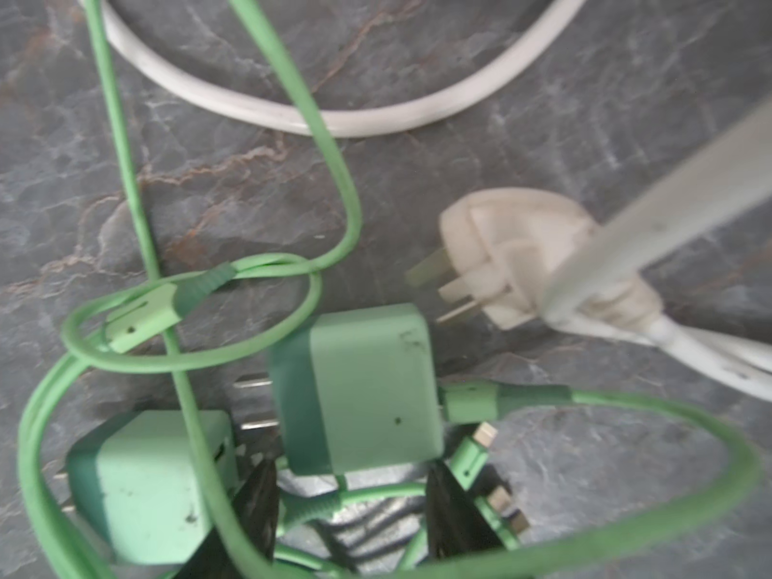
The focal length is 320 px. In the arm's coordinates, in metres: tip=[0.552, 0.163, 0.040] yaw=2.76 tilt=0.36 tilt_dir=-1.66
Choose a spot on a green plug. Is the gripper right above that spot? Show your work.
Green plug: pixel (361, 390)
Spot straight below the gripper: (350, 469)
Offset right in the image ≈ 0.003 m
Offset up in the image ≈ 0.024 m
Image right, in the arm's axes = (cos(yaw), sin(yaw)) = (cos(2.76), sin(2.76)) = (-0.928, 0.372)
Image up, in the arm's axes = (-sin(yaw), cos(yaw)) = (-0.372, -0.928)
Move = offset right · image right + offset up · image up = 0.003 · (-0.928, 0.372) + 0.024 · (-0.372, -0.928) = (-0.012, -0.021) m
New position = tip + move = (0.552, 0.163) + (-0.012, -0.021) = (0.540, 0.142) m
Distance to move = √((-0.012)² + (-0.021)²) = 0.024 m
Lined up (within 0.02 m)? 0.024 ≥ 0.02, so no
